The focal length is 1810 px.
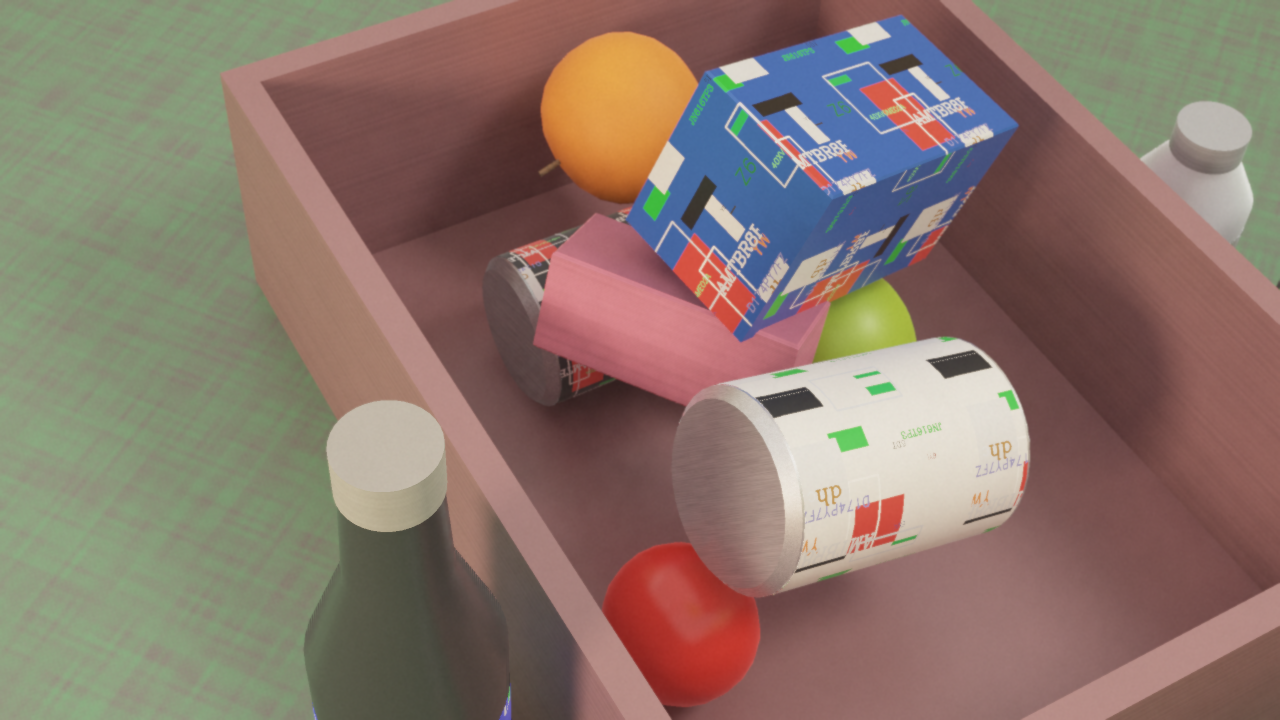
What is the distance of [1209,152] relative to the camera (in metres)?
0.726

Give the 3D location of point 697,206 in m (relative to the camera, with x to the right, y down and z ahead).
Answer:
(0.020, -0.055, 0.644)

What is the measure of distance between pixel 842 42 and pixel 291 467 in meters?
0.282

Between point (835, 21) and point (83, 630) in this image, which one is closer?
point (83, 630)

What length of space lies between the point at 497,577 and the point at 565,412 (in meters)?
0.161

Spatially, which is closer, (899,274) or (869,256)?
(869,256)

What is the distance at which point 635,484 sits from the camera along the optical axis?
74.3 cm

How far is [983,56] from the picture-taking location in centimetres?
75.9

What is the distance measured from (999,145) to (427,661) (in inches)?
12.29

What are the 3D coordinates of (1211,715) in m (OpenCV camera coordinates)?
(0.190, 0.118, 0.602)

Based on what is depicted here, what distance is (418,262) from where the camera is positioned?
821 millimetres

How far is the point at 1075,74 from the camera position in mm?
931

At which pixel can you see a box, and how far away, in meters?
[816,171], 0.608 meters

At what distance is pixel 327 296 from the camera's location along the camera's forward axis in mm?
695

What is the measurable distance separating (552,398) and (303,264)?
0.114 metres

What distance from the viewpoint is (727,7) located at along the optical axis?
0.830 metres

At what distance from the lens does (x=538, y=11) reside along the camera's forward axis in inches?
30.37
